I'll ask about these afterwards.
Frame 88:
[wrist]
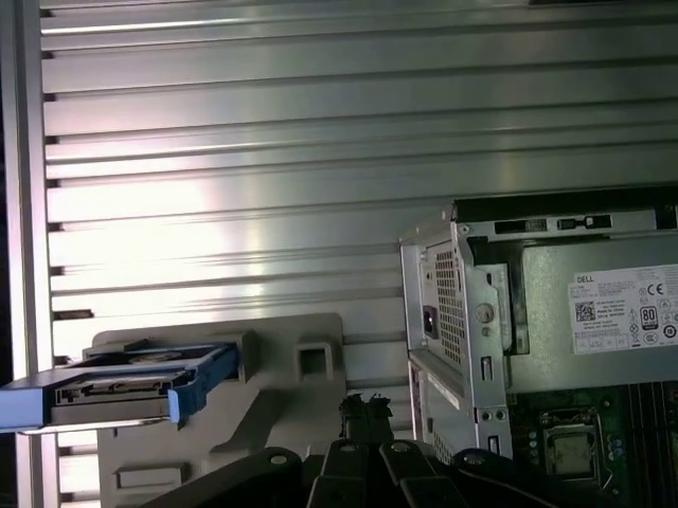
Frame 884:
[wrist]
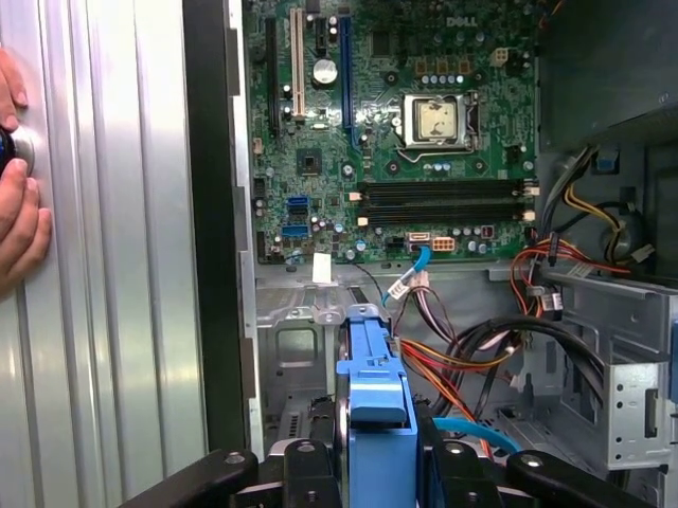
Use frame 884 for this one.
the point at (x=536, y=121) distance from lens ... 36.7 cm
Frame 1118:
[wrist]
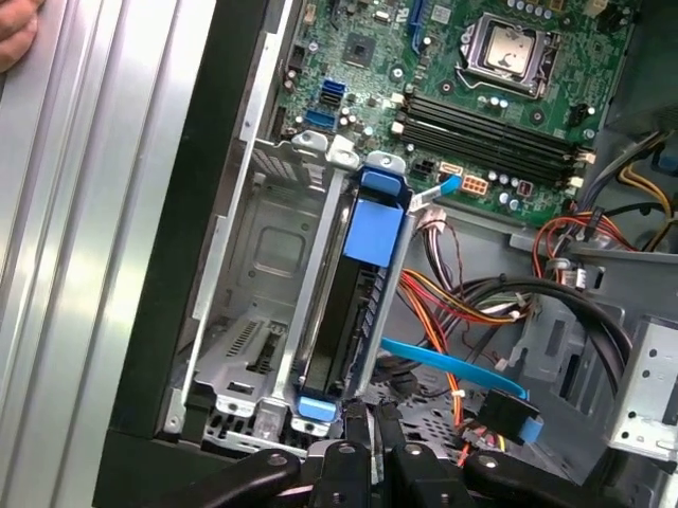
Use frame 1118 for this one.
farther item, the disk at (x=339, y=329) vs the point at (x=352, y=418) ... the disk at (x=339, y=329)
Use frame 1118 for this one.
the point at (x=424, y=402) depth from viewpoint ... 30.5 cm
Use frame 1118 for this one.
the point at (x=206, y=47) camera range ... 16.1 cm
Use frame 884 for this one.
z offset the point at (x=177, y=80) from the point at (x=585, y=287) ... 6.0 cm
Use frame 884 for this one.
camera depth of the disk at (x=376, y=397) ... 12.9 cm
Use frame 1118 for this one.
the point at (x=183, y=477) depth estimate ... 17.4 cm
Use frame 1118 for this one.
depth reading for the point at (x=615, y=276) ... 26.6 cm
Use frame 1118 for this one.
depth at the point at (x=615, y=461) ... 21.0 cm
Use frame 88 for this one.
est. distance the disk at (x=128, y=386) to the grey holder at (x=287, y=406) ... 17.1 cm
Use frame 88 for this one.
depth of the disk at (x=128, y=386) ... 21.7 cm
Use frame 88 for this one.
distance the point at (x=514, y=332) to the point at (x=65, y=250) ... 37.2 cm
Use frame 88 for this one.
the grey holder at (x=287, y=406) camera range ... 36.3 cm
